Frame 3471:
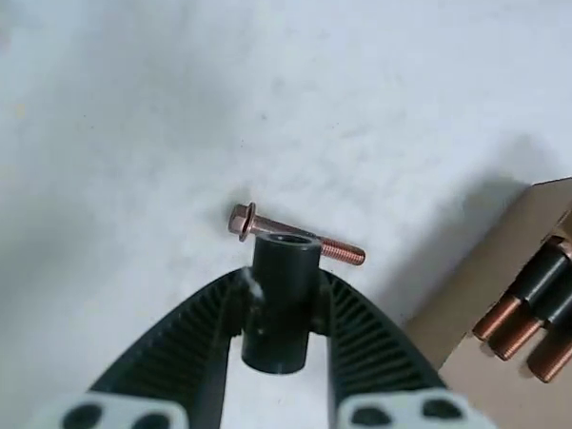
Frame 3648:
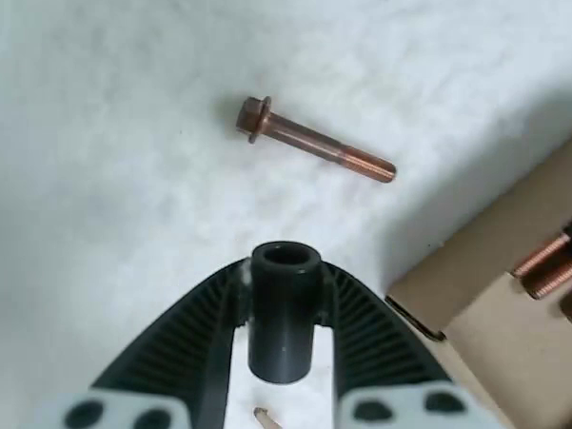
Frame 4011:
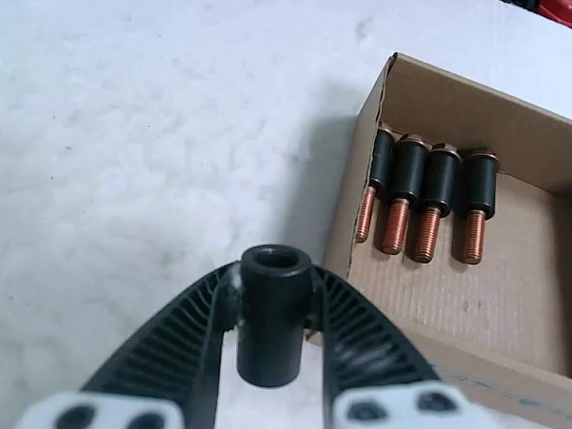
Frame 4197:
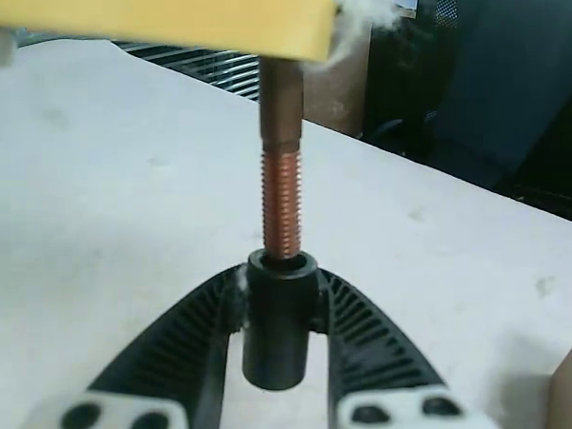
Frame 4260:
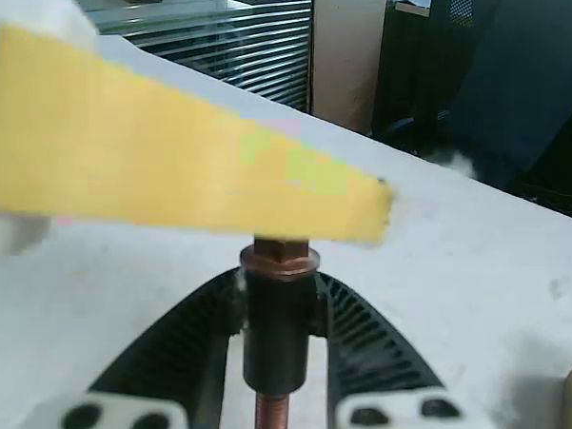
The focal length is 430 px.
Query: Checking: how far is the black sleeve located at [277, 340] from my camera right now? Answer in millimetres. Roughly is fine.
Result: Approximately 122 mm.
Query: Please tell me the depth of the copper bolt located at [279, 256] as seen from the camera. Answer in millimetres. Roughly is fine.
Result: Approximately 118 mm.
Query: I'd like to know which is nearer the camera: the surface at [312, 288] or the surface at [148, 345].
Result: The surface at [148, 345].
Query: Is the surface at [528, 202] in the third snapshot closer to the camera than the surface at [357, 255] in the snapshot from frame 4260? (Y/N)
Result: Y.
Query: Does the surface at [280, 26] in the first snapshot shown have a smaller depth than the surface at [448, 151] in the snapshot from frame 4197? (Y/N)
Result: Y.
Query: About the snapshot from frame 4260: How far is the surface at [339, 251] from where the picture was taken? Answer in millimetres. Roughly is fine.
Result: Approximately 314 mm.
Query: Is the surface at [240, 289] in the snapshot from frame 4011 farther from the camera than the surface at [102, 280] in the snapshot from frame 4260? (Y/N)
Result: N.
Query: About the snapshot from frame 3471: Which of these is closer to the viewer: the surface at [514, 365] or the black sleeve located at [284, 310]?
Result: The black sleeve located at [284, 310].
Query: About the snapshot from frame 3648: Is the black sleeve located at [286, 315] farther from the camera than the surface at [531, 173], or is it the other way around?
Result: The surface at [531, 173].
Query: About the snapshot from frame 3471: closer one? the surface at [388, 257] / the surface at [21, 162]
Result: The surface at [21, 162].
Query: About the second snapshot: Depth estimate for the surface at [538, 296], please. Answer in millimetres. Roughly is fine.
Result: Approximately 212 mm.
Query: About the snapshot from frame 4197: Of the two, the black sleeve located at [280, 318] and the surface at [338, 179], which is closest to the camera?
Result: The black sleeve located at [280, 318].
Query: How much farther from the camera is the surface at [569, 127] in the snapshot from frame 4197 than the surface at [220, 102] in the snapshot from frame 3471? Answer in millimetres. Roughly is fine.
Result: 349 mm.
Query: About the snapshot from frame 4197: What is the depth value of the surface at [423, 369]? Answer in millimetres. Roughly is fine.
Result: Approximately 87 mm.
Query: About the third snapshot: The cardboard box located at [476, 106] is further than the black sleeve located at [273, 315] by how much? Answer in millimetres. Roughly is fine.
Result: Approximately 109 mm.
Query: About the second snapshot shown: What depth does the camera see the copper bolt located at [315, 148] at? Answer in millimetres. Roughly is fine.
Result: Approximately 181 mm.
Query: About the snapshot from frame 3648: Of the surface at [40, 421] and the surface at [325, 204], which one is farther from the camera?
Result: The surface at [325, 204].
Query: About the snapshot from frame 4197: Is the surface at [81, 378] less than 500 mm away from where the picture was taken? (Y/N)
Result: Y.
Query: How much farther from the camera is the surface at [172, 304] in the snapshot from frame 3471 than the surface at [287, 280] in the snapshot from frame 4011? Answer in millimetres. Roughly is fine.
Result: 99 mm.
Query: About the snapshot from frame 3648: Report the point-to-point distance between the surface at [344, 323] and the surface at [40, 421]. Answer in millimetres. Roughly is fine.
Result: Approximately 63 mm.
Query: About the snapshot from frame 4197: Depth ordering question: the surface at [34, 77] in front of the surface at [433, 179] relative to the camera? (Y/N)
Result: N.
